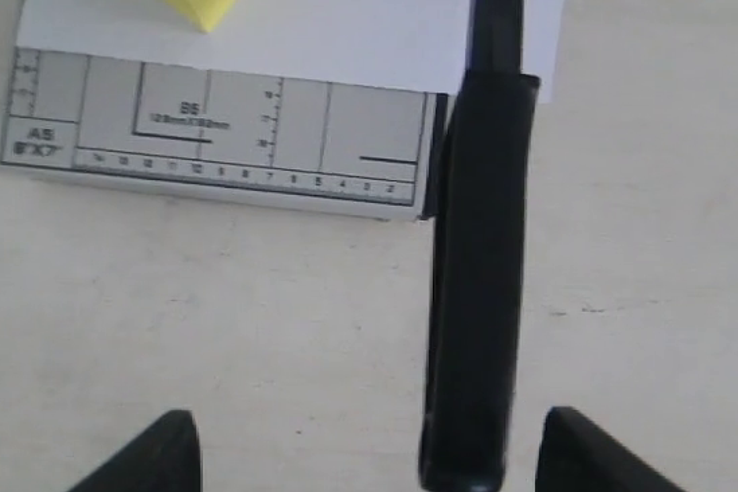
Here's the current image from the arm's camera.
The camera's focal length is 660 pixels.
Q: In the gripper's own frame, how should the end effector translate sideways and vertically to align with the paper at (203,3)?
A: Left by 63 mm, up by 81 mm
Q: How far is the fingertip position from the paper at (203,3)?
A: About 203 mm
